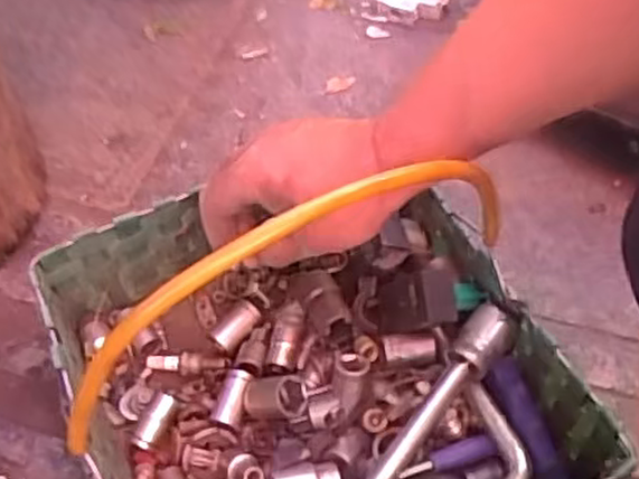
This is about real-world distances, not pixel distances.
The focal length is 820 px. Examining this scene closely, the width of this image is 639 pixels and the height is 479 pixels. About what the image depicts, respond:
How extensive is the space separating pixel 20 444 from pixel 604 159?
0.524 metres

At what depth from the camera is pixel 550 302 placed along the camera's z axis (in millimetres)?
647

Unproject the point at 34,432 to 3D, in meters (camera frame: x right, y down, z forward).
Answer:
(-0.206, 0.140, 0.594)

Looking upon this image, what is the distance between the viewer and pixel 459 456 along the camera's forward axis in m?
0.518

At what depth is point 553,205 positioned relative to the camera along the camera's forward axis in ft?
2.305

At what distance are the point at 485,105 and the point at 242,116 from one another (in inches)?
15.25

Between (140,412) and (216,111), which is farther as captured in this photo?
(216,111)

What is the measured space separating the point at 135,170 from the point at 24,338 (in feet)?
0.610

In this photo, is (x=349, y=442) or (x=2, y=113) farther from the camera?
(x=2, y=113)

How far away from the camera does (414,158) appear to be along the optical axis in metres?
0.466

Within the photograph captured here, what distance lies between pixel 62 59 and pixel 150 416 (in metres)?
0.425

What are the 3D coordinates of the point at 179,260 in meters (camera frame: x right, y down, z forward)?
(-0.108, 0.016, 0.634)

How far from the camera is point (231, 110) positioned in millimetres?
785

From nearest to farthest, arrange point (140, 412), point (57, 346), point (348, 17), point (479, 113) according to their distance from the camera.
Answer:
point (479, 113), point (57, 346), point (140, 412), point (348, 17)

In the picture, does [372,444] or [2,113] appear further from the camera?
[2,113]

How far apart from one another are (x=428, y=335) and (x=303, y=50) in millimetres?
374

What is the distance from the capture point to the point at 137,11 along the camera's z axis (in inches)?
34.12

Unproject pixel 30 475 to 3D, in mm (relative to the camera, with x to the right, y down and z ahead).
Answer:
(-203, 166, 577)

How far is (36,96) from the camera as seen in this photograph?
804mm

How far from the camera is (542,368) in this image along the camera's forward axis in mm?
528

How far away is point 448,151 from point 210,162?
13.23 inches

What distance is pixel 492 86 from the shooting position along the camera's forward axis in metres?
0.423

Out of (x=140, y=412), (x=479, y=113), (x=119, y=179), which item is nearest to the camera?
(x=479, y=113)
